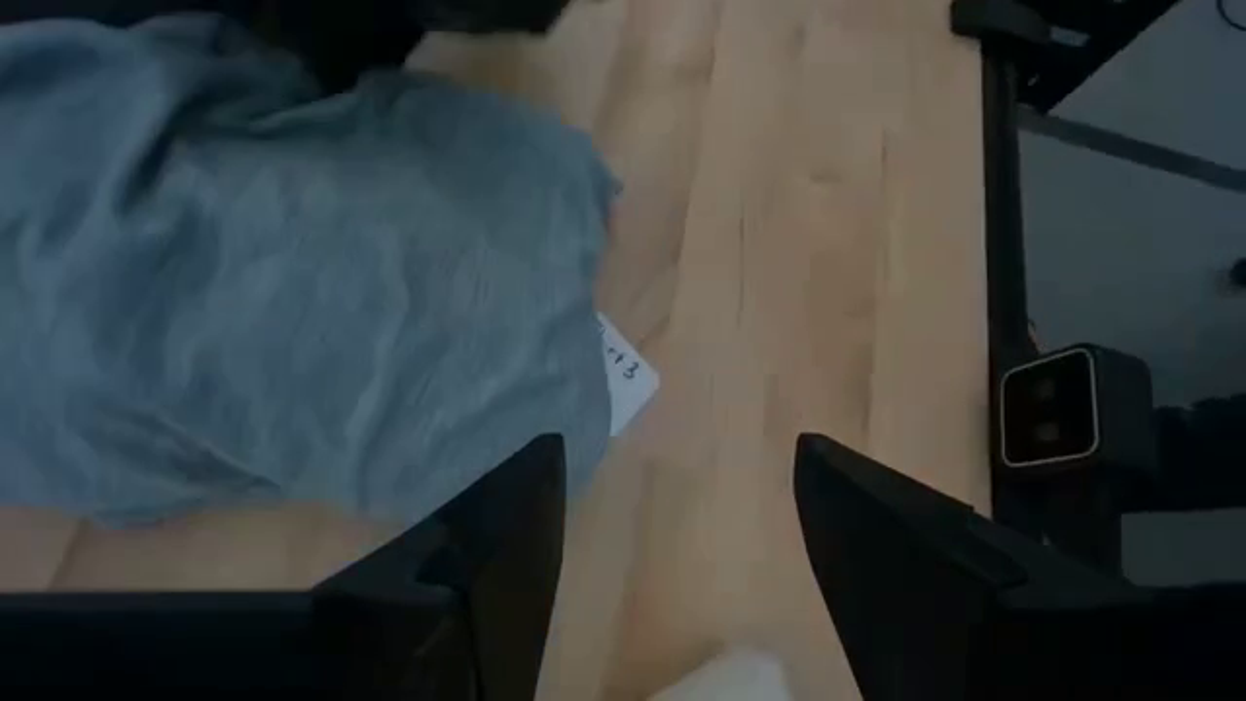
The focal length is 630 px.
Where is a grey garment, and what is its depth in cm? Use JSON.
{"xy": [300, 259], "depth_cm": 21.2}
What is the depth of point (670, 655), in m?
0.23
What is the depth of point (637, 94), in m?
0.32
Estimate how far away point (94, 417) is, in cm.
19.4
